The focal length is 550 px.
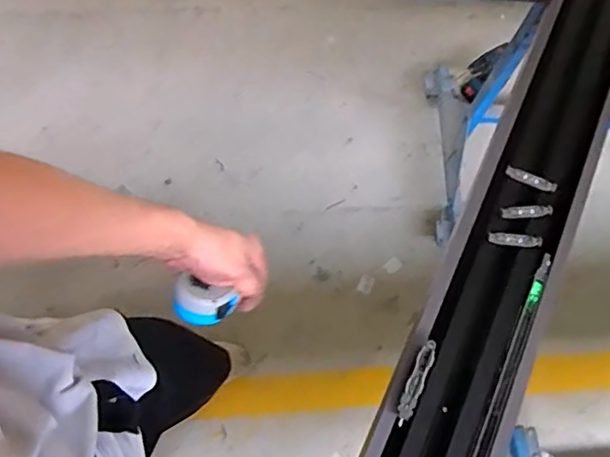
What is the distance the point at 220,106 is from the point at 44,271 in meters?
0.74

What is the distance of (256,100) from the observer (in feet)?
6.02

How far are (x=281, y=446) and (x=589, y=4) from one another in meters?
1.17

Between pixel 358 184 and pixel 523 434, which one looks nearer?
pixel 523 434

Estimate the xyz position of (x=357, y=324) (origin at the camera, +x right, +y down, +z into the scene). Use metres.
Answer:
(0.148, 0.270, 1.554)

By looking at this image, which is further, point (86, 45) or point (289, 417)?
point (86, 45)

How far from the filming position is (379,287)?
1585 mm

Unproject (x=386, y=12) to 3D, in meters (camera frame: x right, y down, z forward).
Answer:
(0.281, -0.743, 1.905)

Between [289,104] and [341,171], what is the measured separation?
300mm

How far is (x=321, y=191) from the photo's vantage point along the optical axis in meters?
1.70

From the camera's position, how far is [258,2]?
6.444ft

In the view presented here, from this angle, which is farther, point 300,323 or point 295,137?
point 295,137

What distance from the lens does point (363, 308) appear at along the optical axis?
5.143ft

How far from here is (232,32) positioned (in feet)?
6.30

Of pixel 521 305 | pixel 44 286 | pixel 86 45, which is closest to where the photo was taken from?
pixel 521 305

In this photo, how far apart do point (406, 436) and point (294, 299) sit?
3.245 ft

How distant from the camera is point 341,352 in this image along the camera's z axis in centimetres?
153.1

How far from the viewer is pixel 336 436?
138.9 centimetres

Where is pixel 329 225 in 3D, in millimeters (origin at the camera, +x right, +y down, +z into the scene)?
(73, -9, 1650)

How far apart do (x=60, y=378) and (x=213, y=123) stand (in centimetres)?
139.9

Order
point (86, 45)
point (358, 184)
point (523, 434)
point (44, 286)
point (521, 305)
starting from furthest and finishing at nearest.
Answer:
point (86, 45) > point (358, 184) > point (44, 286) > point (523, 434) > point (521, 305)

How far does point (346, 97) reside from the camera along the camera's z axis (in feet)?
6.08

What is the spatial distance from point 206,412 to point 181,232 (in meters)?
1.00
